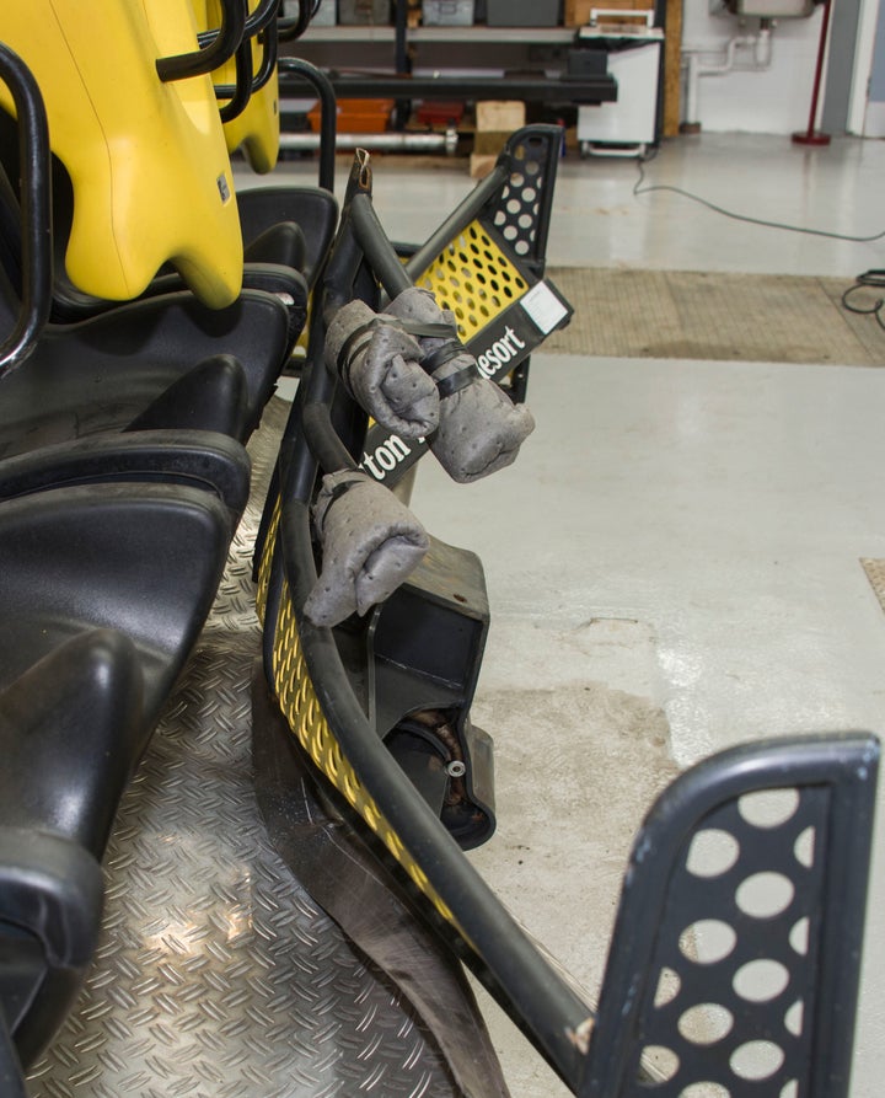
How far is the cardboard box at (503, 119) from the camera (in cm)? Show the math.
Endpoints: (475, 117), (525, 117)
Physical size ≈ 22.2 cm
Size in the image = 525 - 475 = 50 px
Focal length ≈ 1200 px
Depth = focal length · physical size / size in the image = 1200 · 22.2 / 50 = 532.8 cm
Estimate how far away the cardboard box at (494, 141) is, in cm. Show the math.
Endpoints: (475, 132), (516, 130)
Physical size ≈ 17.9 cm
Size in the image = √((516 - 475)² + (132 - 130)²) = 41 px
Depth = focal length · physical size / size in the image = 1200 · 17.9 / 41 = 523.9 cm
